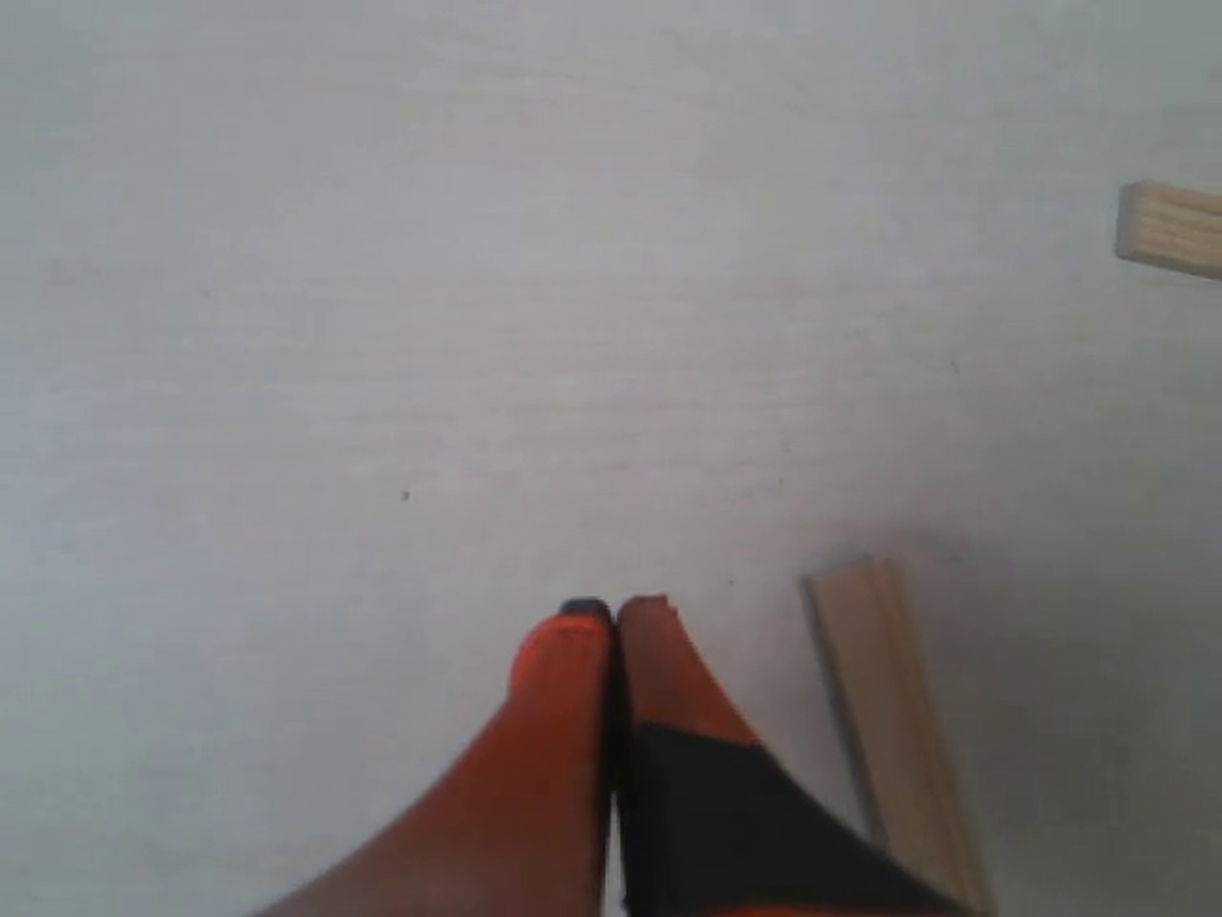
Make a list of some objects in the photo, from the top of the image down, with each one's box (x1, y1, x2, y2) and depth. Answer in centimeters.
1. wooden block: [1117, 181, 1222, 279]; 24.0 cm
2. wooden block: [806, 560, 993, 913]; 21.2 cm

